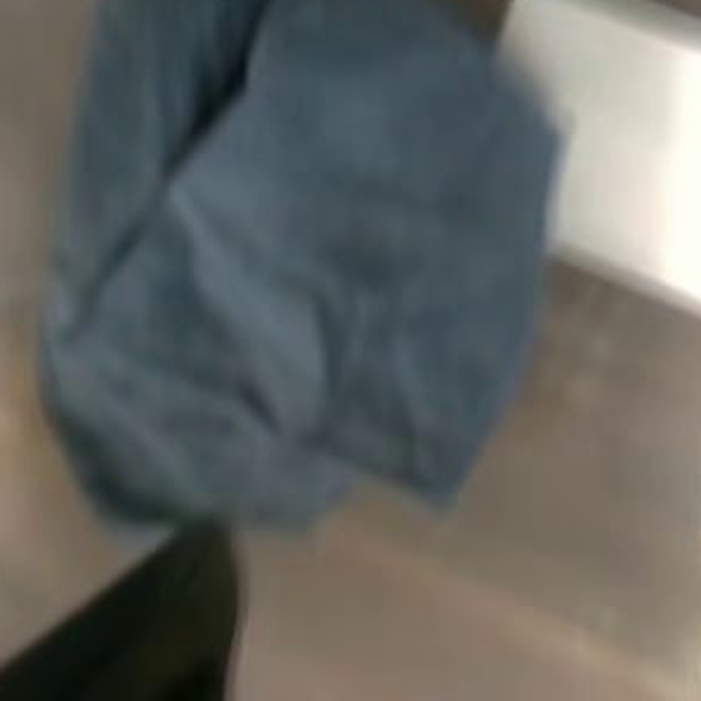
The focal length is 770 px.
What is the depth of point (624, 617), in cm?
28.8
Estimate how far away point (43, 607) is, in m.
0.358
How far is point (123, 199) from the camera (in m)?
0.217
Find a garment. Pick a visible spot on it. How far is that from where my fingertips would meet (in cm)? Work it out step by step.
Where the fingertips would meet: pixel (449, 554), depth ~ 9.5 cm
Garment: pixel (293, 227), depth ~ 20.4 cm
Ahead = object depth - fingertip depth = 20.4 - 9.5 = 10.9 cm
Right of the fingertips ~ -4.2 cm
Down from the fingertips ~ -4.7 cm
Total distance = sqrt(ahead**2 + right**2 + down**2) = sqrt(10.9**2 + (-4.2)**2 + (-4.7)**2) = 12.6 cm
